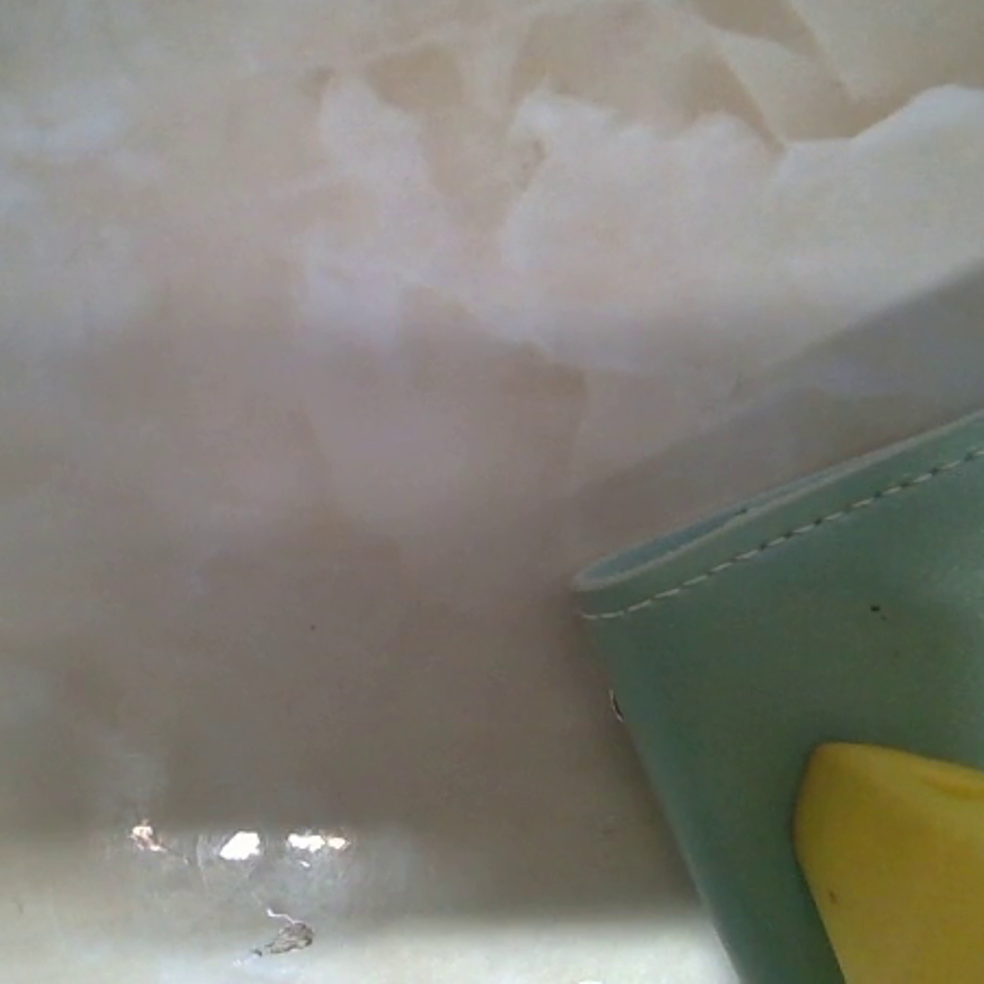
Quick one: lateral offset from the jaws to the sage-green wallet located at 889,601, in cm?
right: 5.3
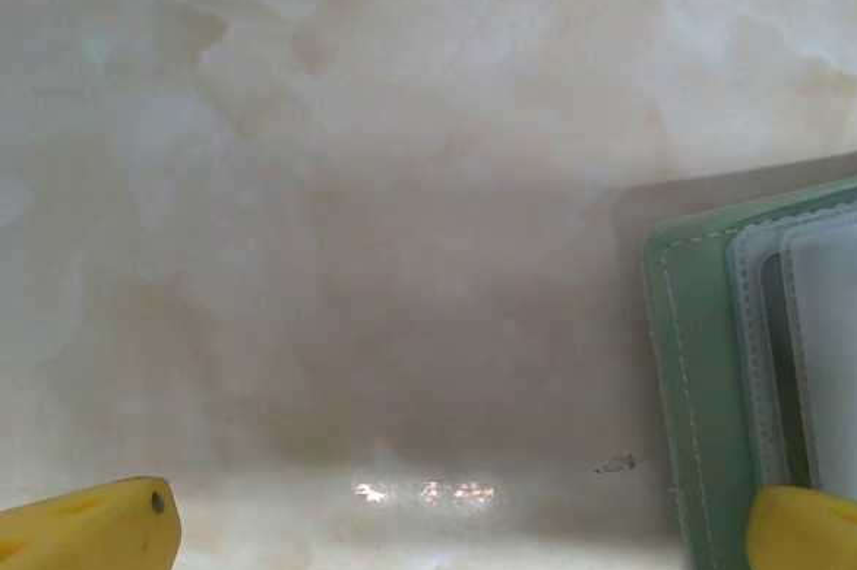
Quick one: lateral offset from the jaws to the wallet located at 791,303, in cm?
right: 5.1
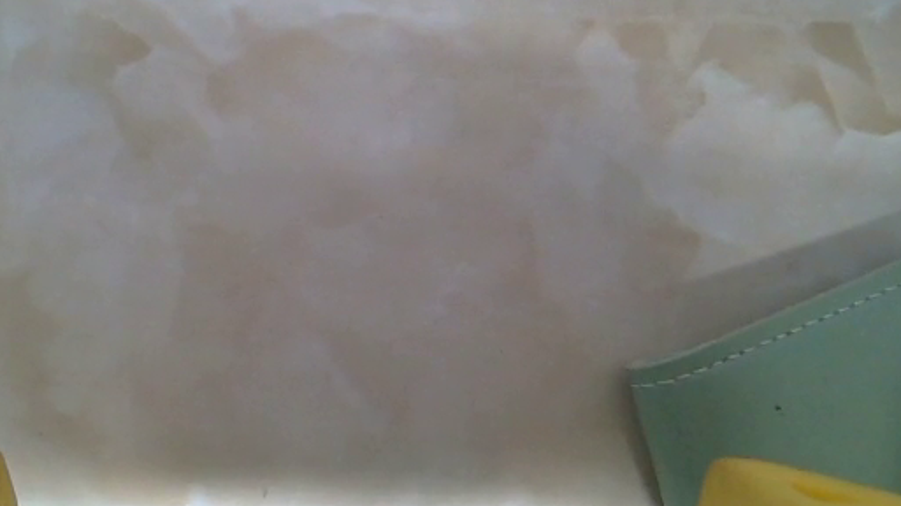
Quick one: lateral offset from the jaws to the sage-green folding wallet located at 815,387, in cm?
right: 7.8
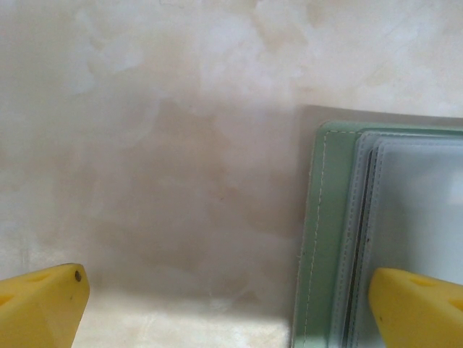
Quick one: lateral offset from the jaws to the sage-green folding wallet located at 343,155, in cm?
right: 3.6
